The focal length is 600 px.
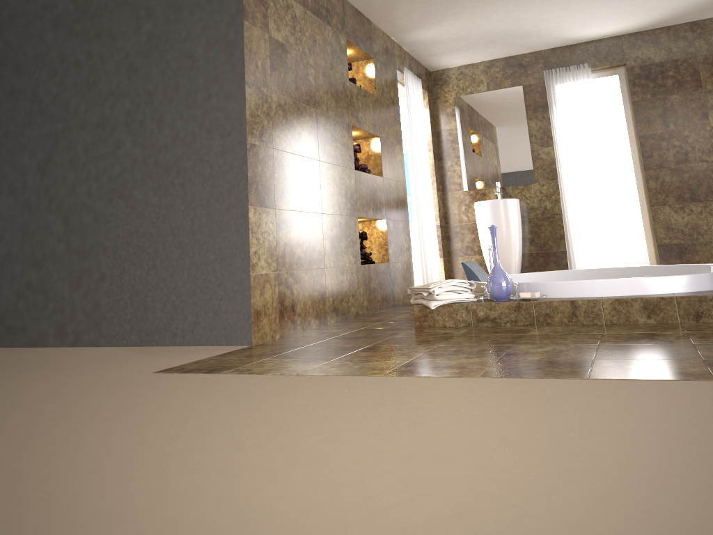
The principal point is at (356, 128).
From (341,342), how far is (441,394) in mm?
1328

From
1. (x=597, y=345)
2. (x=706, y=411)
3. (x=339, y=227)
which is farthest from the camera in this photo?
(x=339, y=227)

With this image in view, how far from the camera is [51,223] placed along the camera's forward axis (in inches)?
151

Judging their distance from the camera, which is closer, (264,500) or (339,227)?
(264,500)

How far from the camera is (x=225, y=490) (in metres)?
1.09

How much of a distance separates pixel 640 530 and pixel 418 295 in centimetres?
267

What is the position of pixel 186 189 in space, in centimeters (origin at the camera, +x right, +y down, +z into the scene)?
(-97, 35, 343)

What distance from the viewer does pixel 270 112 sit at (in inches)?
142

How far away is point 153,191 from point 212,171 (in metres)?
0.43

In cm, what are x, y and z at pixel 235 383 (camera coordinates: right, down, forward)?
(-42, 89, 210)

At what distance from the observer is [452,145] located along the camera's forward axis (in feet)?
22.3

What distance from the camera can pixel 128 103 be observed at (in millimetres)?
3732

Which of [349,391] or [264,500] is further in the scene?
[349,391]

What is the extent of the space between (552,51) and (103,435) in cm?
592

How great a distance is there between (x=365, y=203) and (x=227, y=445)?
337 centimetres

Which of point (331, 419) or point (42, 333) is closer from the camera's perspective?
point (331, 419)

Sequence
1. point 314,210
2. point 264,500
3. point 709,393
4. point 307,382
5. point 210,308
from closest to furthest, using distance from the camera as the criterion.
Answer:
point 264,500 < point 709,393 < point 307,382 < point 210,308 < point 314,210

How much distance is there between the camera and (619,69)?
6.30 meters

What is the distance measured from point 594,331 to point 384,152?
2.71 meters

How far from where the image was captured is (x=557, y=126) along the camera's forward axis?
6332 millimetres

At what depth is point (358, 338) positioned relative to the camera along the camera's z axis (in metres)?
3.07

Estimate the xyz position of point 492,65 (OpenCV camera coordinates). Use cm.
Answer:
(153, -72, 676)

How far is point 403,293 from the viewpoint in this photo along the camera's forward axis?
518 centimetres
